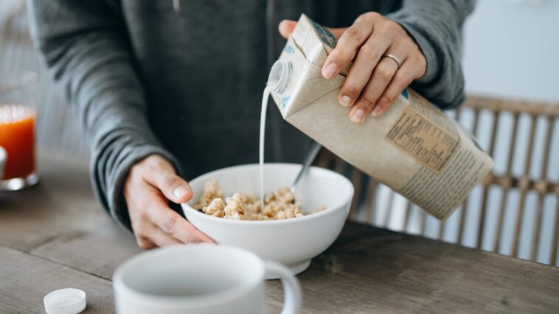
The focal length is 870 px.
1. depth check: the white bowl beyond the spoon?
nope
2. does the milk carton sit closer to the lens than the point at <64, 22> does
yep
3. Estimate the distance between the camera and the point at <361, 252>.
roughly 81.8 cm
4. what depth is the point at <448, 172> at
roughly 76.8 cm
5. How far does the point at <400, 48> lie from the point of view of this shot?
roughly 75.9 cm
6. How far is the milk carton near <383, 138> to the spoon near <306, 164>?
roughly 10.4 cm
